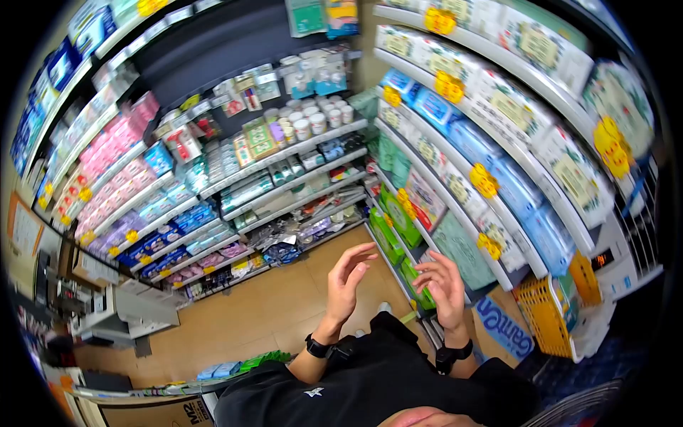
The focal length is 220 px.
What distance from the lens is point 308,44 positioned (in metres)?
0.773

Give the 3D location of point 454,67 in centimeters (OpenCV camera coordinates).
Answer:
(29.3, -36.5, 40.4)

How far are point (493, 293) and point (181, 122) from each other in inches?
55.25

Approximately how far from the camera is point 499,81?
1.040 feet

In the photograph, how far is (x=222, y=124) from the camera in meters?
0.906

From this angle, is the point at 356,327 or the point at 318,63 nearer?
the point at 318,63

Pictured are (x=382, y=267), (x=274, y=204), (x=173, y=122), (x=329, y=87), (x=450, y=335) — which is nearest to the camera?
(x=450, y=335)

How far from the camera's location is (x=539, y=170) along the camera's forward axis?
313 millimetres

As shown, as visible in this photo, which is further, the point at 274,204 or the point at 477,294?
the point at 274,204

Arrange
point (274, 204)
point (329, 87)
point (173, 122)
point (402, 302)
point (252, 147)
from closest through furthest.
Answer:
1. point (173, 122)
2. point (329, 87)
3. point (252, 147)
4. point (274, 204)
5. point (402, 302)

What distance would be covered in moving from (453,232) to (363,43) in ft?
3.263

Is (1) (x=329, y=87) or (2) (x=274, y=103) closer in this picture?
(1) (x=329, y=87)

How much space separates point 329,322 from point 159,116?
1.044 metres

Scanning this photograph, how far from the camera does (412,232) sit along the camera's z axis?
1183 mm

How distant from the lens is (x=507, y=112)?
33.8cm

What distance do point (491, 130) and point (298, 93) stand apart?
0.829 m

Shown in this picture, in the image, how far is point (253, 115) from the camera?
3.337ft

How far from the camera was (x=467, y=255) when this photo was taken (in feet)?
2.510

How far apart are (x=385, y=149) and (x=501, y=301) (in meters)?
0.923

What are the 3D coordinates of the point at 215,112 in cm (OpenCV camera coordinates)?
(-55.7, -46.1, 82.1)

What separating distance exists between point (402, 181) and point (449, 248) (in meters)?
0.397

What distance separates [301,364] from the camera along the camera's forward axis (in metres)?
0.376

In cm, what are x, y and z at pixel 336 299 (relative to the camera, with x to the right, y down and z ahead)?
(-0.1, 14.9, 35.7)
